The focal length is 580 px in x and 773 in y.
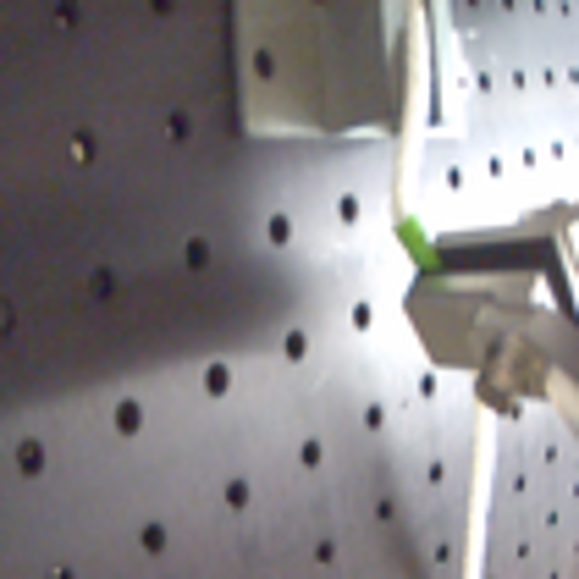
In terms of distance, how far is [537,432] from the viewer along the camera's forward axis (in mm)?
230

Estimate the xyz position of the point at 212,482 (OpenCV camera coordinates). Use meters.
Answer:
(-0.020, 0.038, 0.148)

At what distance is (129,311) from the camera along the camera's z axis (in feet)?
0.443

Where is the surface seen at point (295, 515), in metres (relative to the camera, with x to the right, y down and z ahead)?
(0.001, 0.049, 0.163)

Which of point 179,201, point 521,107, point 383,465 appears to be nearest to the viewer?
point 179,201

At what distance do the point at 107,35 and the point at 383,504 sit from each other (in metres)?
0.137

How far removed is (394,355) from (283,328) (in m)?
0.042

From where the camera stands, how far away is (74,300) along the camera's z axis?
5.02 inches

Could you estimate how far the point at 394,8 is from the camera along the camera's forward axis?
5.51 inches

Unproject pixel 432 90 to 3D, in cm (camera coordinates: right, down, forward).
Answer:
(3.9, -4.1, 15.1)

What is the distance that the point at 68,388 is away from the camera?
5.01 inches

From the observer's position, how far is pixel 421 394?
0.620 feet

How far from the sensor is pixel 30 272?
12.2cm

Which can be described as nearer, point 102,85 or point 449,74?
point 102,85

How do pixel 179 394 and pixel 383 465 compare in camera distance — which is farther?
pixel 383 465

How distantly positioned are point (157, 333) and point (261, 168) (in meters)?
0.043

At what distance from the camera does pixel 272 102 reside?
0.493 ft

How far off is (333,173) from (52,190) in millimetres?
79

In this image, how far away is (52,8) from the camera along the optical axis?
0.122 m

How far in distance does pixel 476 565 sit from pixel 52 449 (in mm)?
141

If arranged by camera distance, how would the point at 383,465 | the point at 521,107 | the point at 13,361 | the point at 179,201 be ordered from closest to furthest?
1. the point at 13,361
2. the point at 179,201
3. the point at 383,465
4. the point at 521,107

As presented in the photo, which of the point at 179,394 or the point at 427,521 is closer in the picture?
the point at 179,394

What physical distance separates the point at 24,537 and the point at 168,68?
9.2cm
